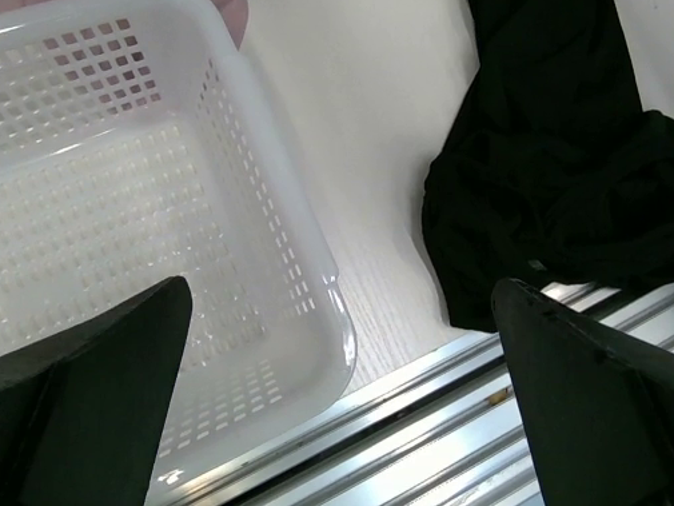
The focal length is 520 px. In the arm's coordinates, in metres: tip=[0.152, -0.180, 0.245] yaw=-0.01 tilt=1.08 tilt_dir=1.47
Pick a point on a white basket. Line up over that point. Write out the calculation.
White basket: at (58, 170)
Spot straight below the gripper: (302, 314)
Error right in the picture ≈ -0.171 m
Error up in the picture ≈ 0.099 m
Picture right, in the arm's axes = (cos(yaw), sin(yaw)) = (cos(-0.01), sin(-0.01)) = (1.000, -0.010)
Picture up, in the arm's axes = (-sin(yaw), cos(yaw)) = (0.010, 1.000)
Move = error right × picture right + error up × picture up = -0.171 × (1.000, -0.010) + 0.099 × (0.010, 1.000) = (-0.170, 0.101) m
New position = tip + move = (0.152, -0.180) + (-0.170, 0.101) = (-0.018, -0.079) m
Length of the move = √((-0.170)² + 0.101²) = 0.198 m
Lined up already (within 0.02 m)? 0.198 ≥ 0.02, so no
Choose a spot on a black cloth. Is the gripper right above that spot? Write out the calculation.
Black cloth: at (565, 156)
Spot straight below the gripper: (302, 314)
Error right in the picture ≈ 0.202 m
Error up in the picture ≈ 0.125 m
Picture right, in the arm's axes = (cos(yaw), sin(yaw)) = (cos(-0.01), sin(-0.01)) = (1.000, -0.010)
Picture up, in the arm's axes = (-sin(yaw), cos(yaw)) = (0.010, 1.000)
Move = error right × picture right + error up × picture up = 0.202 × (1.000, -0.010) + 0.125 × (0.010, 1.000) = (0.203, 0.123) m
New position = tip + move = (0.152, -0.180) + (0.203, 0.123) = (0.355, -0.057) m
Length of the move = √(0.203² + 0.123²) = 0.237 m
Lined up (within 0.02 m)? 0.237 ≥ 0.02, so no
